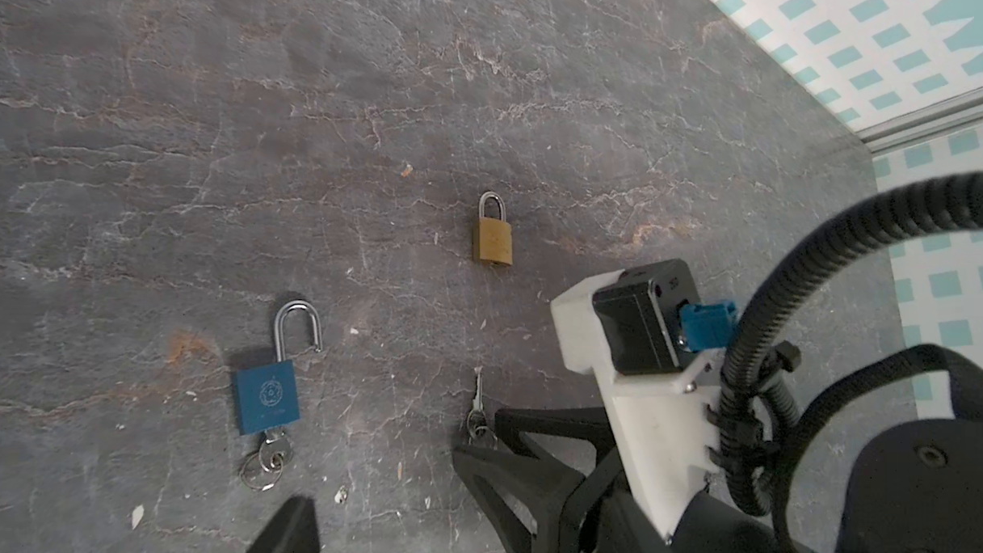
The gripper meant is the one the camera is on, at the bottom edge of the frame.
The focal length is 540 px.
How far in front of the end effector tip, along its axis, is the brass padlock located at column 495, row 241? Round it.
22 centimeters.
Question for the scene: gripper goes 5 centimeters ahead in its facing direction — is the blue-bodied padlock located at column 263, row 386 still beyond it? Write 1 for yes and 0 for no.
1
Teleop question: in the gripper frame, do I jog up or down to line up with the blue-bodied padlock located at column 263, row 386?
Down.
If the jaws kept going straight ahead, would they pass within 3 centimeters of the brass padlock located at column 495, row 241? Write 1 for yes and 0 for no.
0
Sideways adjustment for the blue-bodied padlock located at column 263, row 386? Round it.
Left 8 centimeters.
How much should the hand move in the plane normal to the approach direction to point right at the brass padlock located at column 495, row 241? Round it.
Right 3 centimeters and down 7 centimeters.
